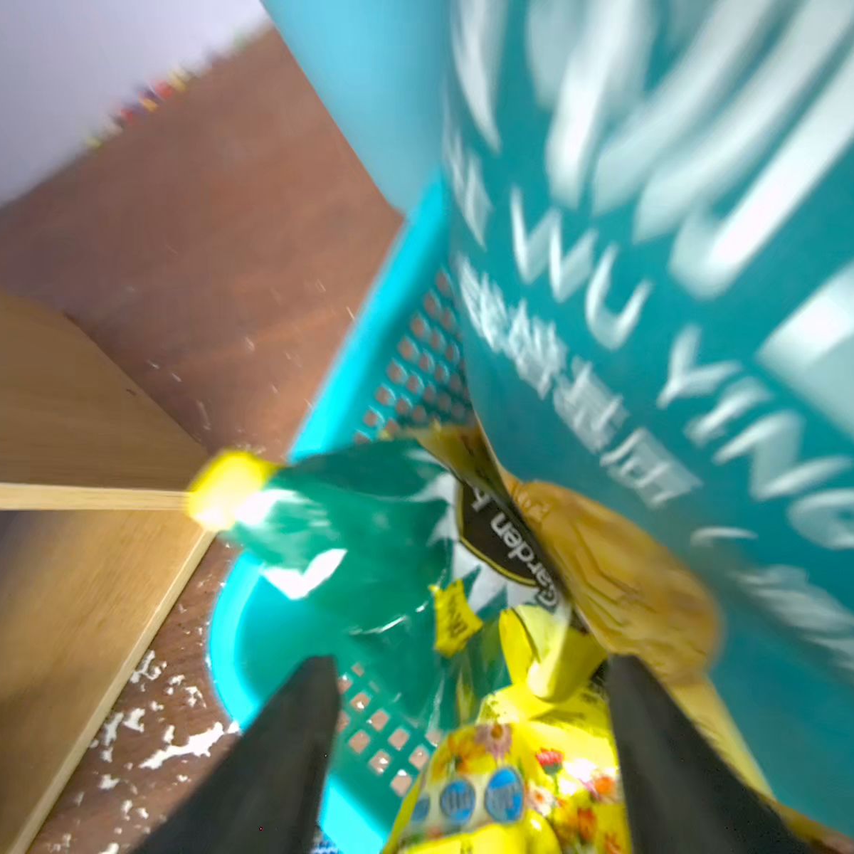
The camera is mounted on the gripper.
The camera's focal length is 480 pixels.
<question>Is the tool tip left of the bag seen at 813,297? Yes or no?</question>
<answer>Yes</answer>
<question>What vertical correction in the tool frame aligns the tool tip with the bag seen at 813,297? A rough figure will do.</question>
<answer>8cm up</answer>
